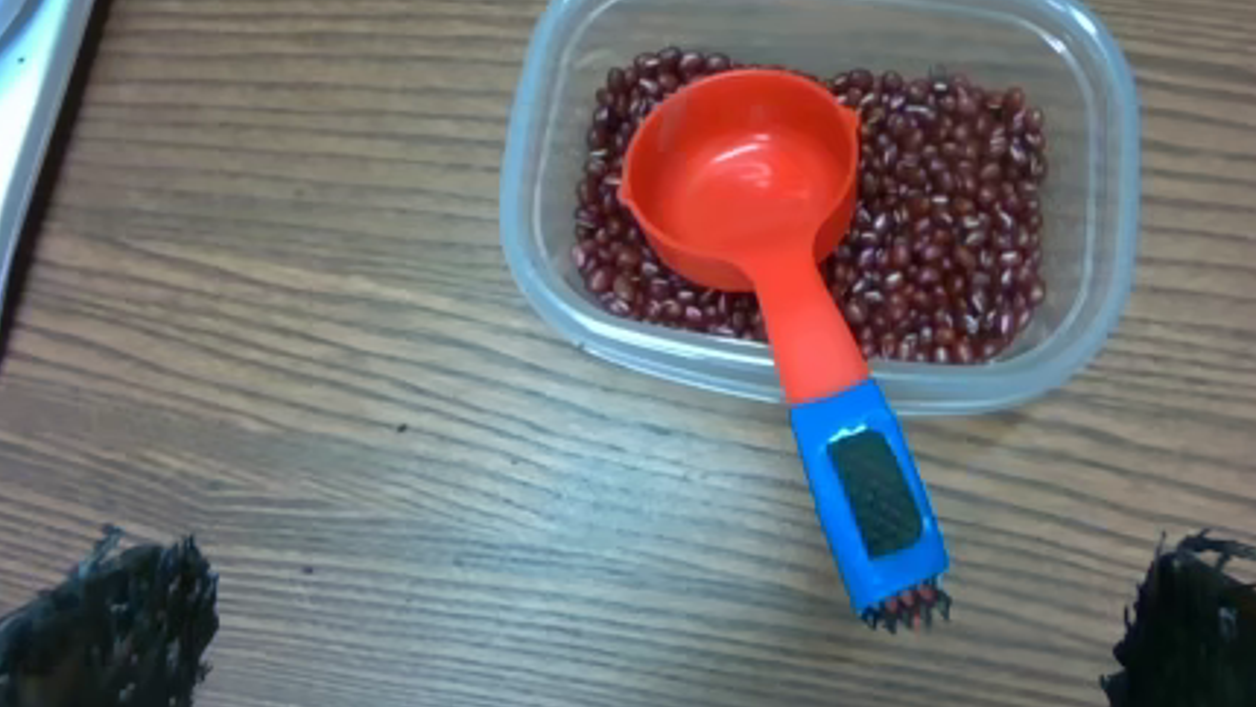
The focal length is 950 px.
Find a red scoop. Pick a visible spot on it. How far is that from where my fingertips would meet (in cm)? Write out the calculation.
Where the fingertips would meet: pixel (676, 601), depth ≈ 9.5 cm
Red scoop: pixel (740, 153), depth ≈ 28.3 cm
Ahead = object depth - fingertip depth = 28.3 - 9.5 = 18.8 cm
Right of the fingertips ≈ 1.9 cm
Down from the fingertips ≈ -6.4 cm
Straight-line distance = sqrt(ahead^2 + right^2 + down^2) = sqrt(18.8^2 + 1.9^2 + (-6.4)^2) = 20.0 cm
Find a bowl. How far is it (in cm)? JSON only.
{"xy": [813, 7], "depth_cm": 26.7}
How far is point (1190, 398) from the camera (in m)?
0.290
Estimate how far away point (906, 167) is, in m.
0.283
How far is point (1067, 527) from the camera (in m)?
0.283
